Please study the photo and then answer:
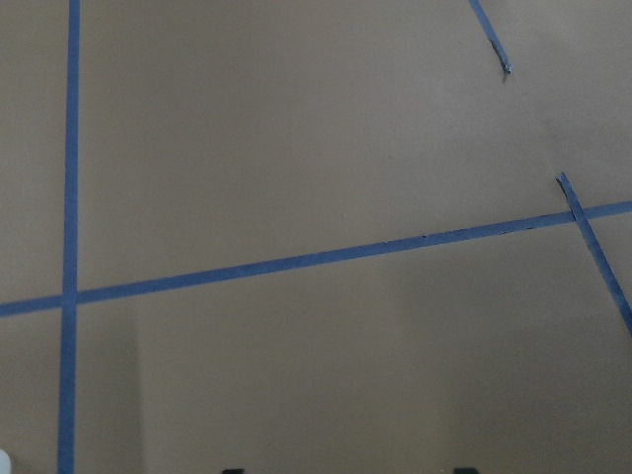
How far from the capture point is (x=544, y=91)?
43.5cm

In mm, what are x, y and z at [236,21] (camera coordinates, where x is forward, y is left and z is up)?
(449, 78, 214)

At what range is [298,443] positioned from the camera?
295 millimetres

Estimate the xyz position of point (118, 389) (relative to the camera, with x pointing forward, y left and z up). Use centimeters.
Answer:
(30.1, 13.0, -9.8)

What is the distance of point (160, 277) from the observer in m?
0.335

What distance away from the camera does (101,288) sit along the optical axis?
0.329 metres

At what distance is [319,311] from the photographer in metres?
0.332

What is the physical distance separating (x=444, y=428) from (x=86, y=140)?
1.159 ft

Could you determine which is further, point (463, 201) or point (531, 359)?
point (463, 201)

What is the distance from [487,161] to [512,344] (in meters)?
0.158

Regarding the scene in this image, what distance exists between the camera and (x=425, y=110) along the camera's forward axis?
0.417 meters

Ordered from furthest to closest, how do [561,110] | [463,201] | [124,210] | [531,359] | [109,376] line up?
[561,110], [463,201], [124,210], [531,359], [109,376]

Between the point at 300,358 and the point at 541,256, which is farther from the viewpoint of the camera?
the point at 541,256

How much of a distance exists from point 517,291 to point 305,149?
0.204m

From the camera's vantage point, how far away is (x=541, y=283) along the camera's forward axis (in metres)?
0.353

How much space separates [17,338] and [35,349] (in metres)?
0.015

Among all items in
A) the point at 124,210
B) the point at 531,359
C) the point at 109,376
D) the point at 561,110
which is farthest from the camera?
the point at 561,110

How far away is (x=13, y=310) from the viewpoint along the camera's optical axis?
0.318 m

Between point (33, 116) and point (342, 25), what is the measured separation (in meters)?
0.294

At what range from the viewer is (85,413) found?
294 millimetres

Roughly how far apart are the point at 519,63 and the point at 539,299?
24.1 centimetres

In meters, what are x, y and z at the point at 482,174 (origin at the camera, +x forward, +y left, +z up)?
(0.391, -0.141, 0.056)
